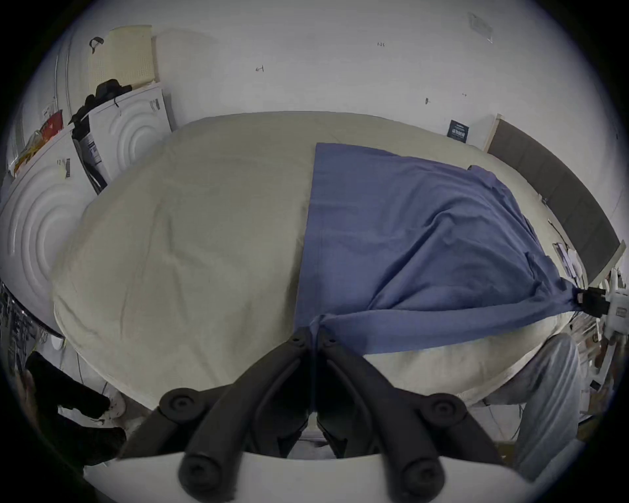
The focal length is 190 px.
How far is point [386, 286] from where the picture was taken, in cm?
17.2 centimetres
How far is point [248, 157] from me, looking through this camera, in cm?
36.0 centimetres
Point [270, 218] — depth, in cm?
24.2 centimetres
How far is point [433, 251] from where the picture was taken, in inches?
7.7 inches
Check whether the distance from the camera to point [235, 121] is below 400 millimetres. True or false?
false
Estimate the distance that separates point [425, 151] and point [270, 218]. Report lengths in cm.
54.9 centimetres
